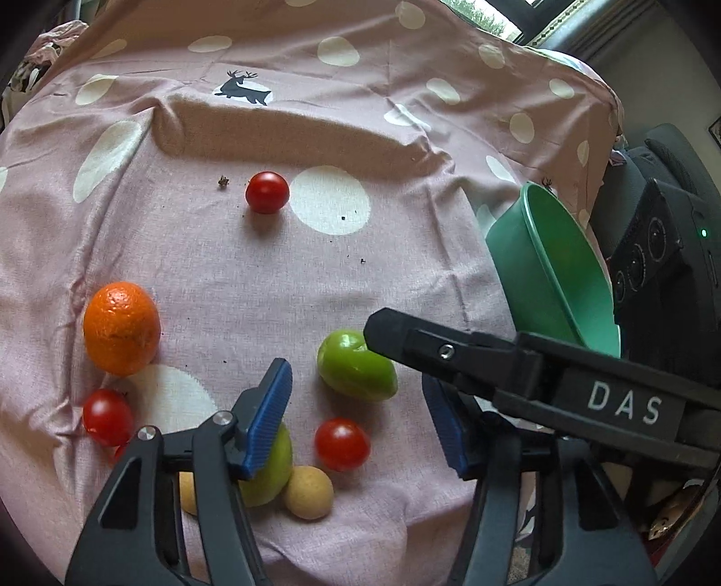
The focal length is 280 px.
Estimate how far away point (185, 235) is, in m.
0.14
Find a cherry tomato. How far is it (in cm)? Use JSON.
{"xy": [341, 442], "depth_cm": 11.5}
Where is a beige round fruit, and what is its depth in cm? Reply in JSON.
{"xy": [309, 491], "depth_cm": 9.7}
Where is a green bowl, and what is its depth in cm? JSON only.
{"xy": [557, 291], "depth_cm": 14.9}
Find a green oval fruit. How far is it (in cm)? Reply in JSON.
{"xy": [354, 371], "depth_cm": 12.5}
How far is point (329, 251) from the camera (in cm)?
18.3
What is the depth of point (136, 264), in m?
0.12
